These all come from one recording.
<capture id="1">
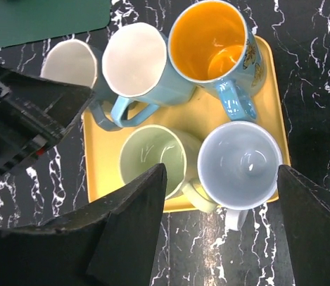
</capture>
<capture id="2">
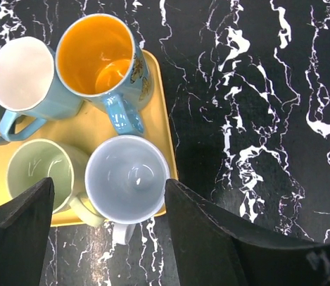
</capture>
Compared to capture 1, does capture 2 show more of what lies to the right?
yes
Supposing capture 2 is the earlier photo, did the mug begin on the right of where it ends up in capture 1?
no
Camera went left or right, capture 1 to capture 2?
right
